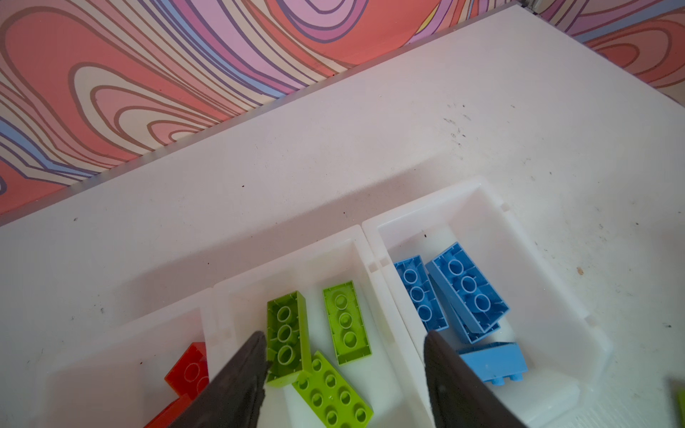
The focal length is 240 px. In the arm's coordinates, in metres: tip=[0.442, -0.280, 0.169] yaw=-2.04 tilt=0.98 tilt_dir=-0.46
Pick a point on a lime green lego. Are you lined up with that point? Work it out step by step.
Lime green lego: pixel (348, 332)
Going straight down, the gripper lands at: (345, 352)
Offset right in the image ≈ 0.003 m
Offset up in the image ≈ 0.015 m
Image right, in the arm's axes = (cos(yaw), sin(yaw)) = (cos(-2.04), sin(-2.04)) = (-0.452, -0.892)
Image up, in the arm's axes = (-sin(yaw), cos(yaw)) = (0.892, -0.452)
Move = offset right × image right + offset up × image up = 0.003 × (-0.452, -0.892) + 0.015 × (0.892, -0.452) = (0.012, -0.009) m
Goal = tip + move = (0.442, -0.280) + (0.012, -0.009) = (0.454, -0.289) m
Distance to move = √(0.012² + (-0.009)²) = 0.015 m
Lined up (within 0.02 m)? 0.015 < 0.02, so yes
